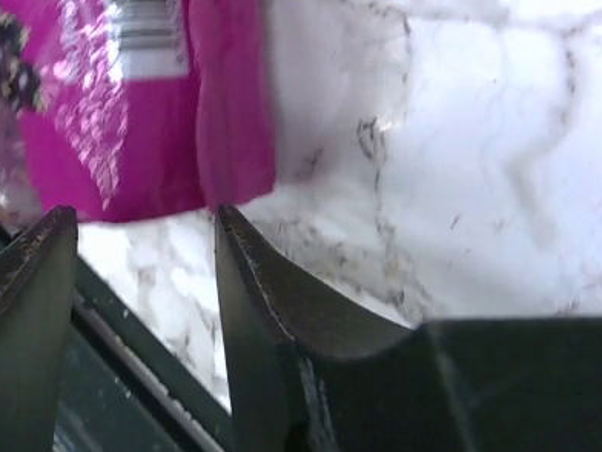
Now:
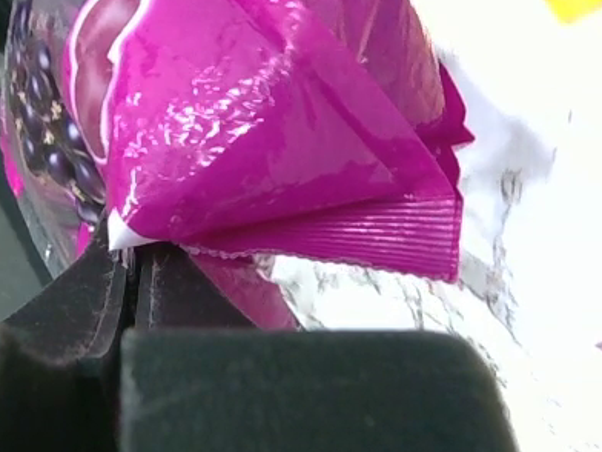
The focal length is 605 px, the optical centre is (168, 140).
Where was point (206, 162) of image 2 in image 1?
moved
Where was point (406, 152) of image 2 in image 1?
moved
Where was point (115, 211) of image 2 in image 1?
moved
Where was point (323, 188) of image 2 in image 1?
moved
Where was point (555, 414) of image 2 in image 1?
hidden
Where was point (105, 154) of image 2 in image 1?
moved
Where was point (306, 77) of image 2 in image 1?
moved
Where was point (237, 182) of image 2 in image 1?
moved
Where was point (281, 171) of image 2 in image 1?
moved
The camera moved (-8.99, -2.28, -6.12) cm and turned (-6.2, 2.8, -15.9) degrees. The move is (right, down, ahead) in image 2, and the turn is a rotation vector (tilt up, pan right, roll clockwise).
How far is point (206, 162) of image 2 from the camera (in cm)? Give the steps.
Match in image 1: it moved, so can't triangulate
Estimated depth ≈ 9.8 cm
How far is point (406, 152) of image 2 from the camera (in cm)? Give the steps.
Match in image 1: it moved, so can't triangulate
Estimated depth ≈ 10.4 cm
